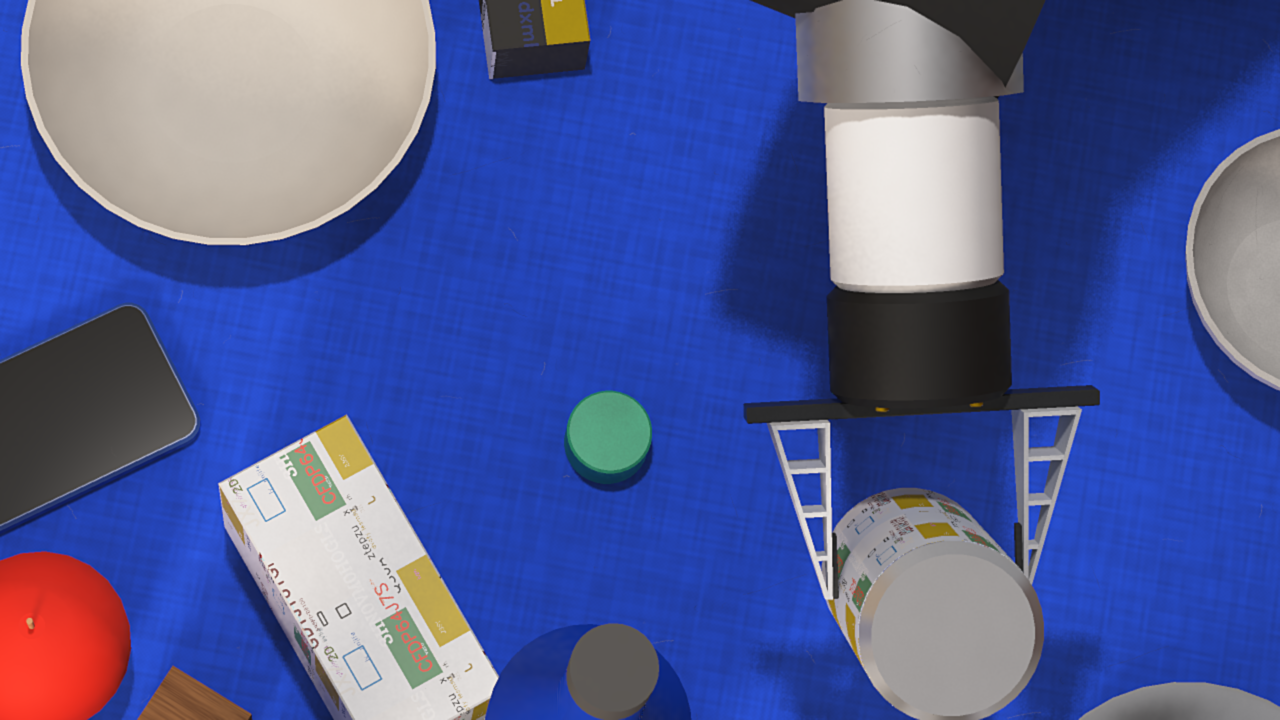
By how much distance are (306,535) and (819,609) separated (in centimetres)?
23.4

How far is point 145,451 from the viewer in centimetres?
141.6

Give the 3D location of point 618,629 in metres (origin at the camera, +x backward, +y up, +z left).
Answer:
(-1.114, -0.091, 0.007)

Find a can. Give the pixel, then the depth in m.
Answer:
[934, 606], 1.162 m

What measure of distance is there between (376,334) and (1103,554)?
332mm

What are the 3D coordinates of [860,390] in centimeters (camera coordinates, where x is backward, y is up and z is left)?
(-119.0, -1.1, -7.9)

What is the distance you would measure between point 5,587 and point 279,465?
0.12 m

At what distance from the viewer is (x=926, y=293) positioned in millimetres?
1179

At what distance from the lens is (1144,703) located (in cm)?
141.6

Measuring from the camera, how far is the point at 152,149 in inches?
57.34

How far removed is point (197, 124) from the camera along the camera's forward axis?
146.3cm

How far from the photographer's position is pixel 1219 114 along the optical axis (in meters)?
1.51

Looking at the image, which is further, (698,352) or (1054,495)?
(698,352)

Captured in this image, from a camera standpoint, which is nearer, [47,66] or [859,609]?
[859,609]

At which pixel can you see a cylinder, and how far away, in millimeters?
[607,437], 1422 millimeters

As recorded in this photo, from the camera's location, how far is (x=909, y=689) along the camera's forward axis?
45.86 inches

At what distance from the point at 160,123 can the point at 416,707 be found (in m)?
0.30

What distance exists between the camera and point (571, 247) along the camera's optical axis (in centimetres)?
146.6

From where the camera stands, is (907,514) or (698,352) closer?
(907,514)
